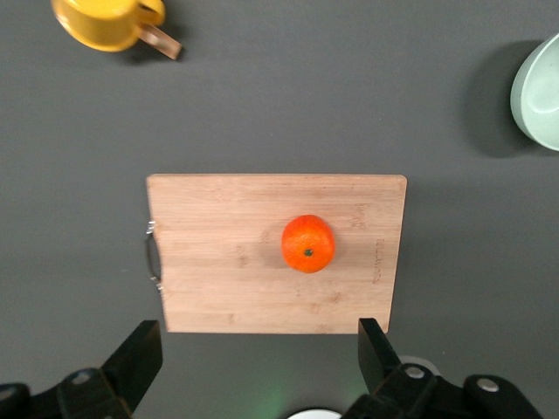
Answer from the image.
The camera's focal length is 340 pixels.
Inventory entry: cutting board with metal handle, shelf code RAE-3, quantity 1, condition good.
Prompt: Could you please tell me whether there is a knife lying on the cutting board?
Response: No, there is no knife on the cutting board.

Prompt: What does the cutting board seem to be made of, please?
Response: The cutting board seems to be made of light-coloured wood.

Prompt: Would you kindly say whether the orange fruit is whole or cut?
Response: Whole and uncut

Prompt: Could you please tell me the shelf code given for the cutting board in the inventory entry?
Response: RAE-3

Prompt: Could you estimate how far the surface at [263, 120] is from the camera, in meters? Tell me briefly.
Response: 0.42 metres.

